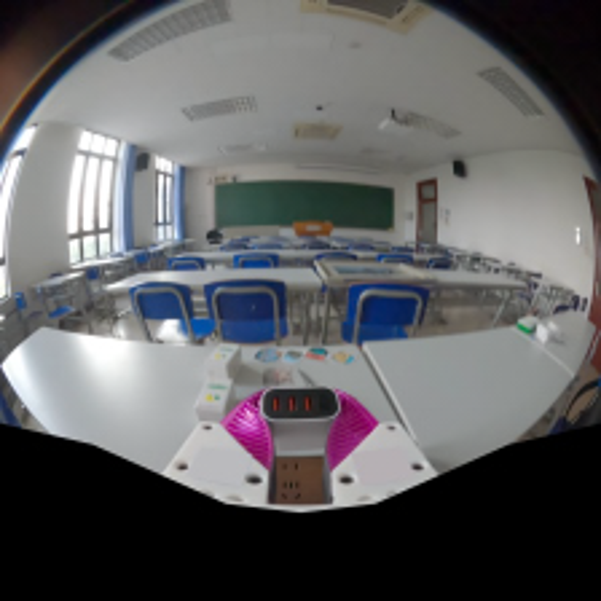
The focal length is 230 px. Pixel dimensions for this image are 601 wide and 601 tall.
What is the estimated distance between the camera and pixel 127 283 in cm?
110.8

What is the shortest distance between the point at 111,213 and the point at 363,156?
6.341 metres

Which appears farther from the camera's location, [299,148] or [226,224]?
[226,224]

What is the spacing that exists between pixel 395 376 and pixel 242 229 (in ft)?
22.588

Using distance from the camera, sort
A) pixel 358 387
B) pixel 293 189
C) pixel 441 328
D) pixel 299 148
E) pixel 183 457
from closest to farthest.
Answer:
pixel 183 457 < pixel 358 387 < pixel 441 328 < pixel 299 148 < pixel 293 189

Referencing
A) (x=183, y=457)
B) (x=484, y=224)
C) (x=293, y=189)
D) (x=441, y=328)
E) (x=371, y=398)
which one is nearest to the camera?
(x=183, y=457)

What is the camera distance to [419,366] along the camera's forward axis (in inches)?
17.10

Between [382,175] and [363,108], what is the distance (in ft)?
14.479

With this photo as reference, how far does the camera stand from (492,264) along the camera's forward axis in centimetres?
272.9

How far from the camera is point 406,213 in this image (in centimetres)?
710.7

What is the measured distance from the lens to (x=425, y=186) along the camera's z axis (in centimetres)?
576.5

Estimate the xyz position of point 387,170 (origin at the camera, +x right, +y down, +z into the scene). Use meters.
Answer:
(2.868, -4.269, 6.527)

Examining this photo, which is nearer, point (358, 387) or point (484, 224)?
point (358, 387)

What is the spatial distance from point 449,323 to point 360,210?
5428 millimetres

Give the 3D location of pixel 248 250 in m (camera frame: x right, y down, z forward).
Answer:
(-0.568, -0.526, 2.456)

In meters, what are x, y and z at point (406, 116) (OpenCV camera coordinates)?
(1.753, -3.035, 2.654)

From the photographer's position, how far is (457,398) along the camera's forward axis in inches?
12.64

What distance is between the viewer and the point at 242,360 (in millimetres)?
468

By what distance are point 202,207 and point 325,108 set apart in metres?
4.895

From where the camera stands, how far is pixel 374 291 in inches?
37.79

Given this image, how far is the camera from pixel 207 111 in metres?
2.606

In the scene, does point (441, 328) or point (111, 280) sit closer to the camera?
point (441, 328)

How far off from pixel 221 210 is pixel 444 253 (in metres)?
6.098
